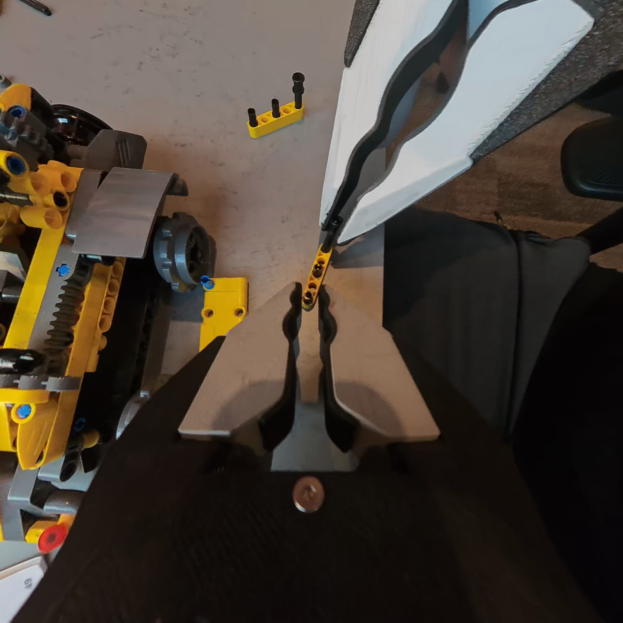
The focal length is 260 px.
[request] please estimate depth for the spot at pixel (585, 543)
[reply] 6.7 in
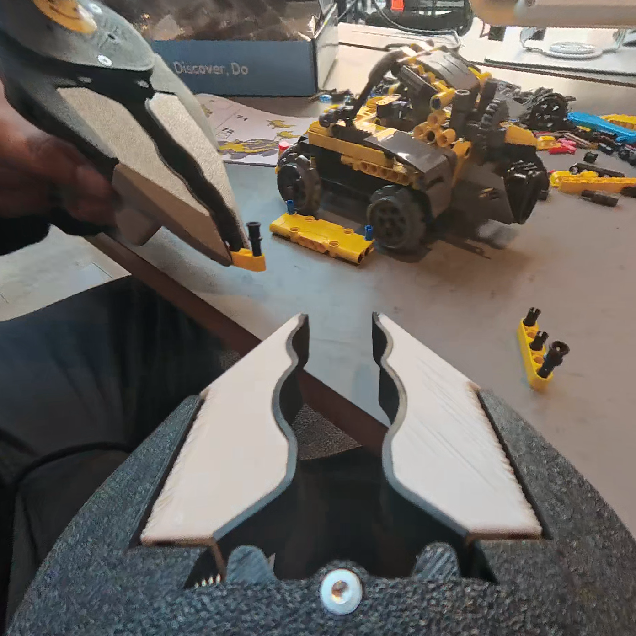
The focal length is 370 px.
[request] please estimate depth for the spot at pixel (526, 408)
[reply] 5.9 in
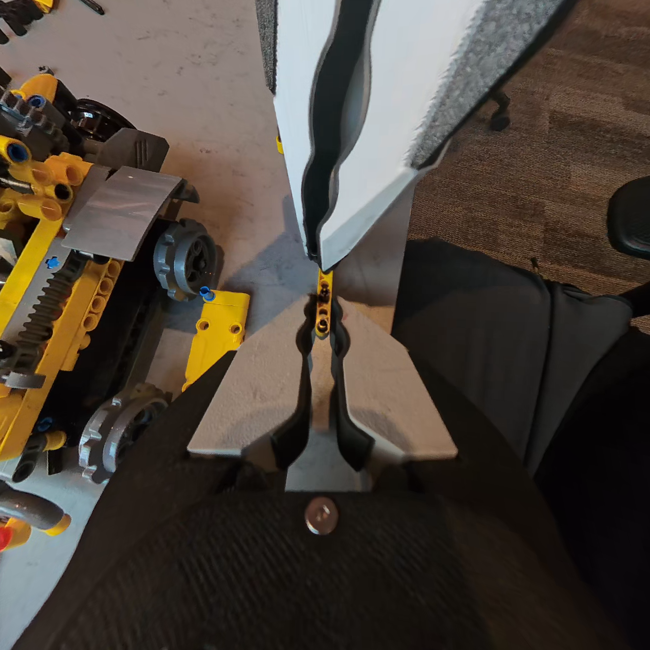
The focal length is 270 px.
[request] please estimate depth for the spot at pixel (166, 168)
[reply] 6.7 in
